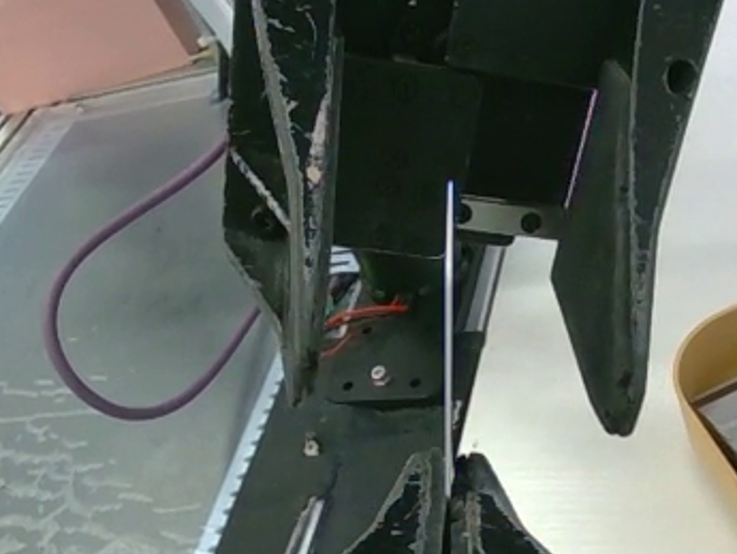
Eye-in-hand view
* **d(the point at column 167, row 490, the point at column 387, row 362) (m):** 0.140
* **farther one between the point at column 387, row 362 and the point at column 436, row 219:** point at column 387, row 362
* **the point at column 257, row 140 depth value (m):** 0.222
